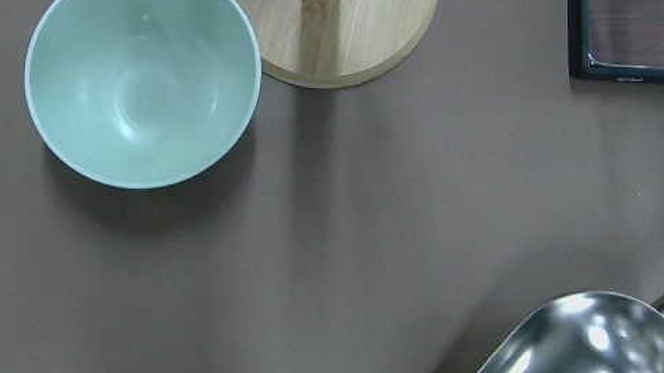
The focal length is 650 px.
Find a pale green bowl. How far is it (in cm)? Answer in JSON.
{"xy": [143, 77], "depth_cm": 41.8}
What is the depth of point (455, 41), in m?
0.43
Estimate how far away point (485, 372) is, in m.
0.37
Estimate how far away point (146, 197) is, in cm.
41.3
